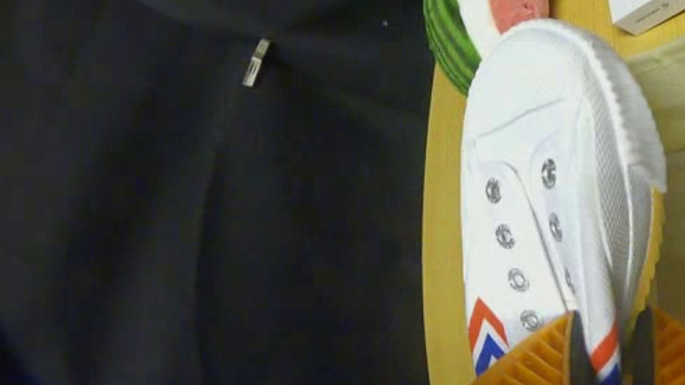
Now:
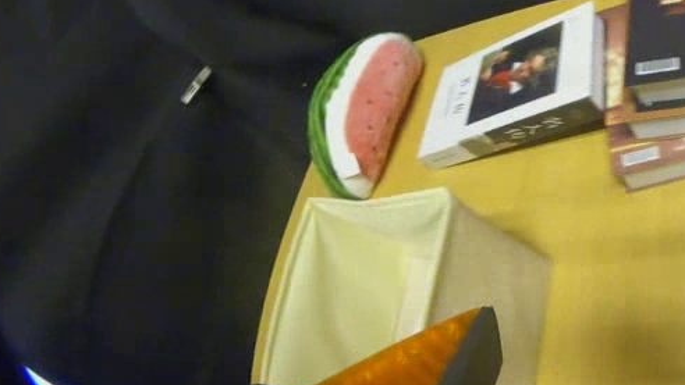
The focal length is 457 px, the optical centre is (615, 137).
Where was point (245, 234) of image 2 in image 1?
[364, 211]
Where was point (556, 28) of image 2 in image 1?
out of view
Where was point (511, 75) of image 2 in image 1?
out of view
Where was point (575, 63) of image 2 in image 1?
out of view
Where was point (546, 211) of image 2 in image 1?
out of view
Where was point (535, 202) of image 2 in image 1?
out of view
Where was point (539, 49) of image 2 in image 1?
out of view
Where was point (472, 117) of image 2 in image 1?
out of view
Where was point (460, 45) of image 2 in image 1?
out of view
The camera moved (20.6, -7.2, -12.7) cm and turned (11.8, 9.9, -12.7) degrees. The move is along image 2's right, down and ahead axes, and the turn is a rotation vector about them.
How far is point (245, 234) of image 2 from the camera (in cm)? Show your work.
Same point in image 1: (364, 211)
Lens distortion: too large to triangulate
Estimated depth ≈ 82.5 cm
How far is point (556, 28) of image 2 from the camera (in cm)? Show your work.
Same point in image 1: out of view, so can't triangulate
Estimated depth ≈ 56.2 cm
